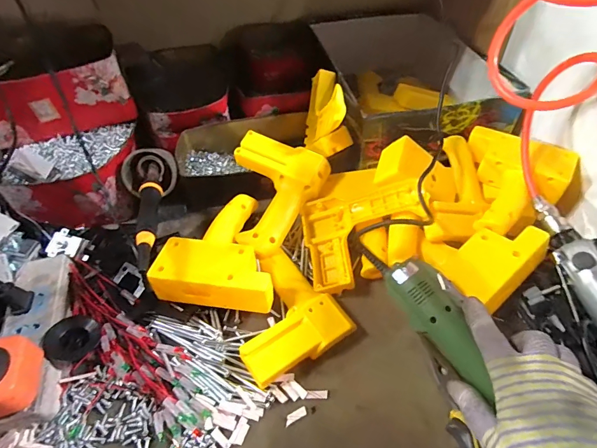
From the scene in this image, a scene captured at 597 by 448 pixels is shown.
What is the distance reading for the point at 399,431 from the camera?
1.064ft

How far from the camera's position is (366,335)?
38.4 centimetres

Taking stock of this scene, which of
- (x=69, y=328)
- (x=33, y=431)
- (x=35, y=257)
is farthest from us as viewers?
(x=35, y=257)

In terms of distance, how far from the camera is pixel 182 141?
1.812 ft

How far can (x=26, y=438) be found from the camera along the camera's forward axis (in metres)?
0.323

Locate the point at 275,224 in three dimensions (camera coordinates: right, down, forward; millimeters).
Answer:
(-27, 1, 439)

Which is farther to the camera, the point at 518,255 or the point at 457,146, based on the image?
the point at 457,146

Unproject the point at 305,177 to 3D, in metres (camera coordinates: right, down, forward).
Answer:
(0.009, -0.058, 0.457)

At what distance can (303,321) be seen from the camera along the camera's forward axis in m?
0.368

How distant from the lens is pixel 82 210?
1.626 feet

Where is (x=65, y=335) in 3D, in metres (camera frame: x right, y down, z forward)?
(-0.234, 0.113, 0.371)

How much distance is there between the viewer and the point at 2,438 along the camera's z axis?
325 millimetres

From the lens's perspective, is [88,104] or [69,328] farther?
[88,104]

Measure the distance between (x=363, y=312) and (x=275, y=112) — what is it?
345 millimetres

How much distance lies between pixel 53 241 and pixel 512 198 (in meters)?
0.543

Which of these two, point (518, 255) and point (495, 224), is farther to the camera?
point (495, 224)

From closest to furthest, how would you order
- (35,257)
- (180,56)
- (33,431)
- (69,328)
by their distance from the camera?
(33,431), (69,328), (35,257), (180,56)

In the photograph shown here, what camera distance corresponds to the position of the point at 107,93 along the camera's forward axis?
49.9 cm

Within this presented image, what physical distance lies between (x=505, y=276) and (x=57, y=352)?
45.0cm

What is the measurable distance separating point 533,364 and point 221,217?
355 mm

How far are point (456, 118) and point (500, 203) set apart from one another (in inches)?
5.12

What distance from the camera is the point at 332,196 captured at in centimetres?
46.1

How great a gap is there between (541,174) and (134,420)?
1.670 ft
